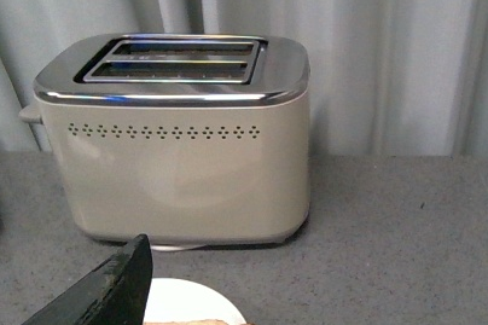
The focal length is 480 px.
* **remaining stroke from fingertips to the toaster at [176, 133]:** 290 mm.
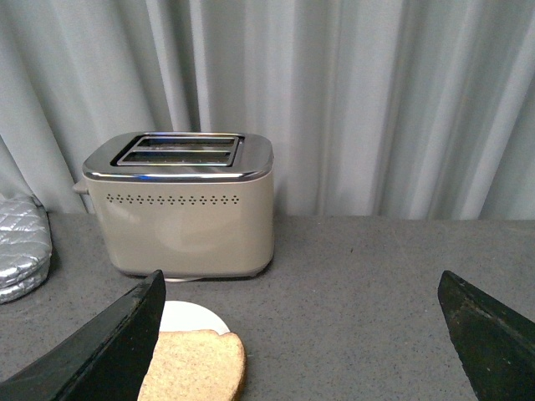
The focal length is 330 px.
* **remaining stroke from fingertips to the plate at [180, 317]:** 226 mm.
